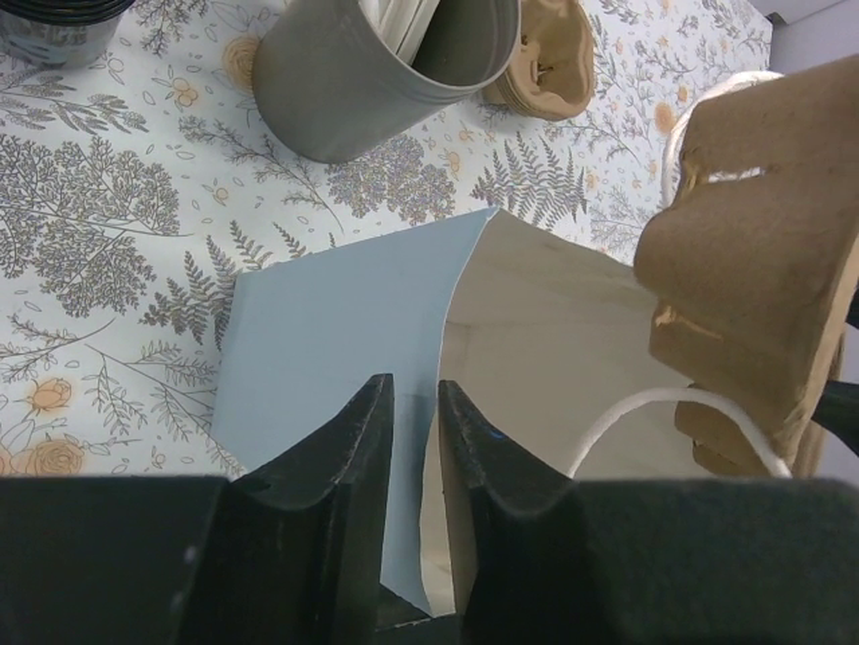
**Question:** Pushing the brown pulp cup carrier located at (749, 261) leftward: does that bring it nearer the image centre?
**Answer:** yes

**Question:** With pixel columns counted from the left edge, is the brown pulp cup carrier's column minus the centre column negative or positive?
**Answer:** positive

